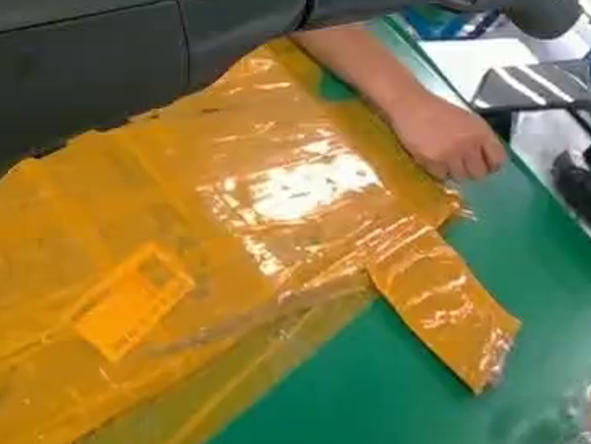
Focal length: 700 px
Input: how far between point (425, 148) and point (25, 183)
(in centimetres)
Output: 37.9 centimetres.
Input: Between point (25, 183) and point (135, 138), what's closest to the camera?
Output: Point (25, 183).
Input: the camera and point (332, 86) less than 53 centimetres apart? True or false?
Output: False.
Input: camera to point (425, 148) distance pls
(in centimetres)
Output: 66.4 centimetres.
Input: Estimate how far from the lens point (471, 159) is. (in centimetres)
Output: 67.1 centimetres.
